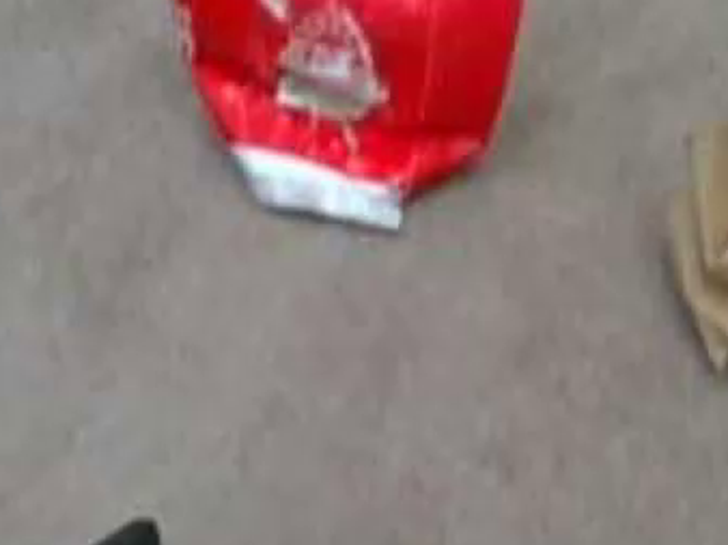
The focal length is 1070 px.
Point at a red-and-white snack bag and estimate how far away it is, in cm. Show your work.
Location: (347, 44)
Edge pixels: (180, 37), (502, 96)
Span in the image = sqrt((502 - 180)^2 + (96 - 37)^2) = 327 px
True span ≈ 14.6 cm
Distance = focal length * true span / span in the image = 1070 * 14.6 / 327 = 47.8 cm
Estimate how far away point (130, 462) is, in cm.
40.2
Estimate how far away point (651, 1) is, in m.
0.578
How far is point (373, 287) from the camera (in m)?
0.456
